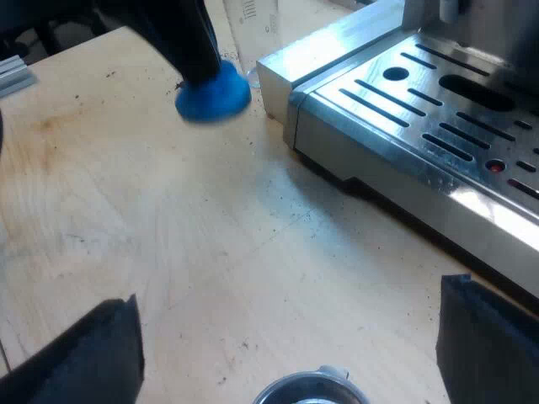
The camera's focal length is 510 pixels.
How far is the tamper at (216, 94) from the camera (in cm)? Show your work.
Actual size: about 4.7 cm
Edges: (181, 116), (245, 78)
Apparent size = sqrt((245 - 181)^2 + (116 - 78)^2) = 74 px
Depth = focal length * actual size / apparent size = 510 * 4.7 / 74 = 32.4 cm
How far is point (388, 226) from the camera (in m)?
0.35
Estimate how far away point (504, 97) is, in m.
0.34
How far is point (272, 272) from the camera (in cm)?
33.8
